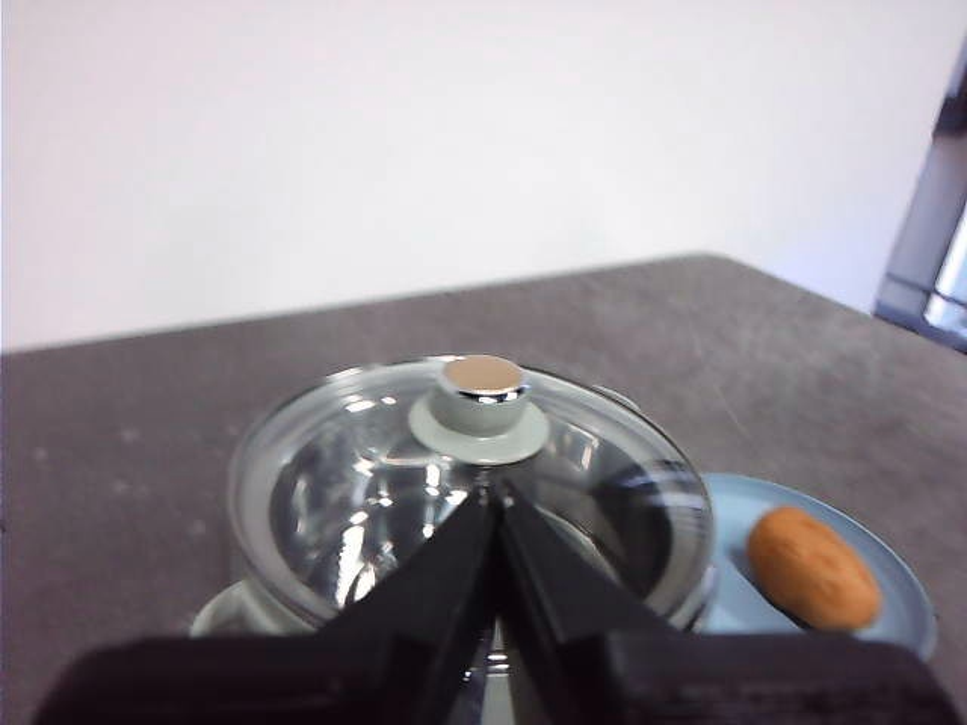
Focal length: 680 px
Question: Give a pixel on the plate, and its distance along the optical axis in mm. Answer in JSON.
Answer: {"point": [890, 568], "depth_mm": 496}

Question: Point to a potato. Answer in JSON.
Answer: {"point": [813, 568]}

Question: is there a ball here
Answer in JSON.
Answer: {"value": false}

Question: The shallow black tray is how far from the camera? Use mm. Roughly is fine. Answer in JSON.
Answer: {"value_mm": null}

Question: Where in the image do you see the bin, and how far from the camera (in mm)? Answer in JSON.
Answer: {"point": null, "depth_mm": null}

